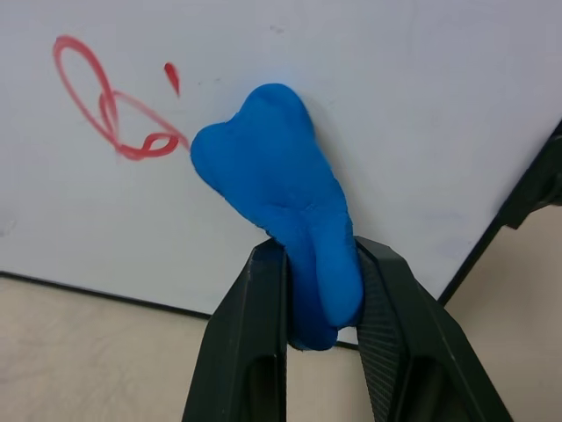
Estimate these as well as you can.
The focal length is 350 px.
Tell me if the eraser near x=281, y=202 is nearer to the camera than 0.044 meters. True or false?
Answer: false
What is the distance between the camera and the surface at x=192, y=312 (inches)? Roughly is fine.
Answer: About 8 inches.
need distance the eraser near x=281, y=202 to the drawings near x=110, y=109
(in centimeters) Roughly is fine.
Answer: Estimated: 8 centimeters.
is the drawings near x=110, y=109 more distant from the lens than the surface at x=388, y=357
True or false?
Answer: true
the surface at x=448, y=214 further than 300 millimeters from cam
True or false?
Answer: false
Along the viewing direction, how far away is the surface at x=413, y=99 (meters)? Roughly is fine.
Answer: 0.10 meters, roughly.
